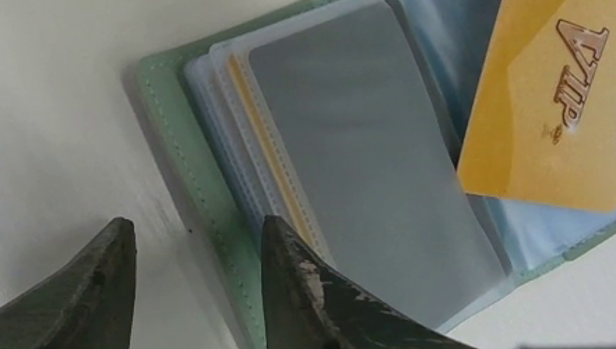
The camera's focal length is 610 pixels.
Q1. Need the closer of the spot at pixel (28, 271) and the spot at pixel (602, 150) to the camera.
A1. the spot at pixel (28, 271)

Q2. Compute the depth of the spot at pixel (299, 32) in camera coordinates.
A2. 158 mm

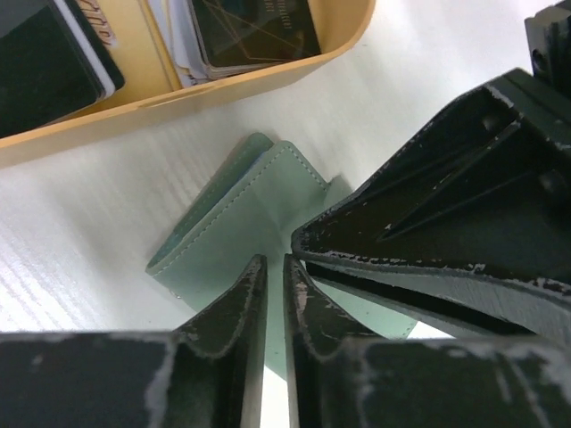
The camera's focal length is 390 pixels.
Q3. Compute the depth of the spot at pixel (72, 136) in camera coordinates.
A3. 116 mm

